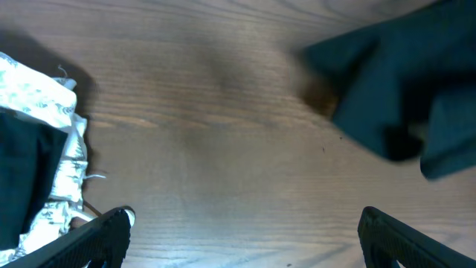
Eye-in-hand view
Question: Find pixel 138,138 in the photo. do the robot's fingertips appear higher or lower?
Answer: lower

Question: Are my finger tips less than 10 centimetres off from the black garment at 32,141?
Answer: no

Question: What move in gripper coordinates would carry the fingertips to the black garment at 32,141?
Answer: 20.8 centimetres left; 4.0 centimetres down; 14.1 centimetres forward

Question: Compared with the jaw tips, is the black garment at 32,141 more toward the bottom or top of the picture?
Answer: top

